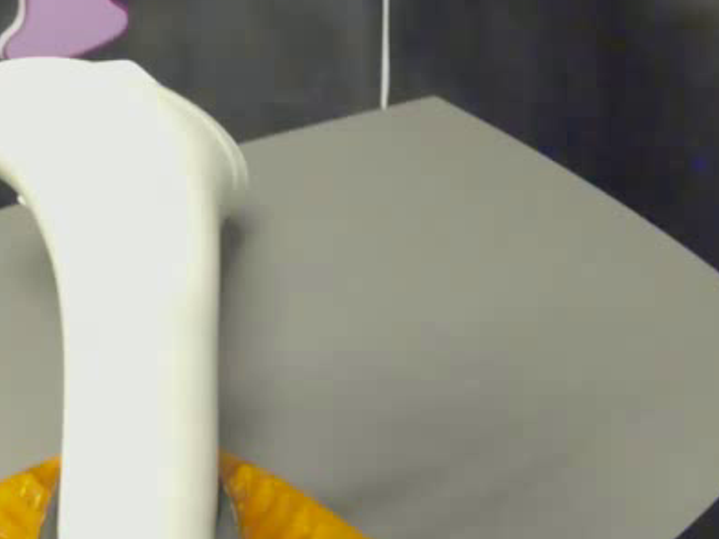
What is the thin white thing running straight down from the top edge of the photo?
A cord or cable
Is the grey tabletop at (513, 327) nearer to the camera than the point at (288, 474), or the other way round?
The point at (288, 474).
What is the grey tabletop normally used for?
Putting things on
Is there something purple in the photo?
Yes, at the top left
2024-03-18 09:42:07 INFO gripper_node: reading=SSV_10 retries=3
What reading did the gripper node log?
The gripper node logged a reading of SSV_10.
